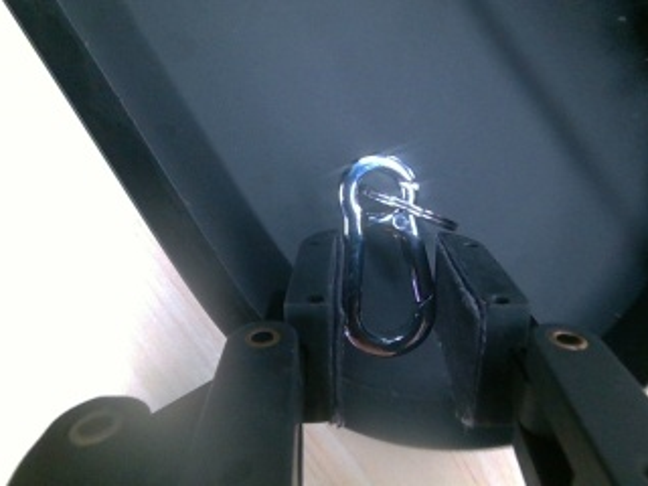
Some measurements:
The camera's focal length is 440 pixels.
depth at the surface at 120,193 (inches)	5.6
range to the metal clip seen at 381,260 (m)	0.128
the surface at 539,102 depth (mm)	133
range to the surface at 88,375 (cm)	14.4
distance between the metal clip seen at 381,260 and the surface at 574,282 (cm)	6.4
